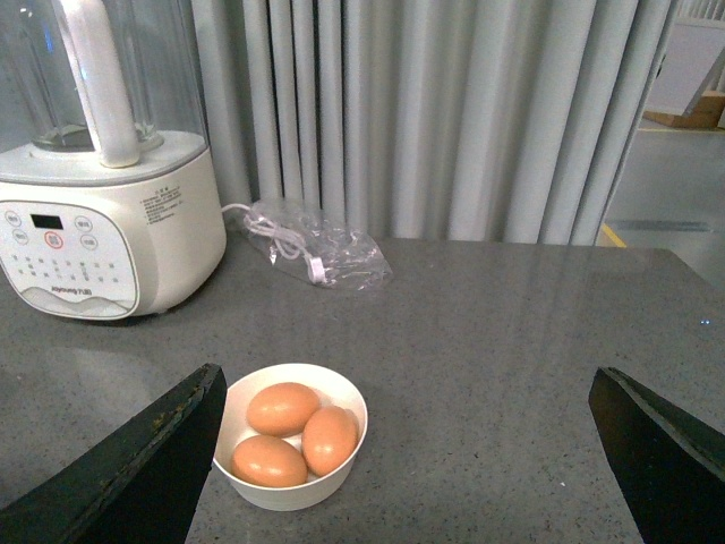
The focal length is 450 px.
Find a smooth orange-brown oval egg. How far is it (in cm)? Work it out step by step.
Position in the image: (267, 461)
Endpoints: (231, 461), (304, 461)
Apparent size = 304 - 231 = 73 px
Actual size ~ 5.1 cm
Depth = focal length * actual size / apparent size = 450 * 5.1 / 73 = 31.4 cm
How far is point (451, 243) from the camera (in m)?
0.719
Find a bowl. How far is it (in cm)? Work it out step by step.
Position in the image: (333, 388)
Endpoints: (276, 510), (306, 364)
Apparent size = sqrt((306 - 276)**2 + (510 - 364)**2) = 149 px
Actual size ~ 11.6 cm
Depth = focal length * actual size / apparent size = 450 * 11.6 / 149 = 35.0 cm
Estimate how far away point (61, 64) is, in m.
0.422
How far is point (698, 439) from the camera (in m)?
0.074
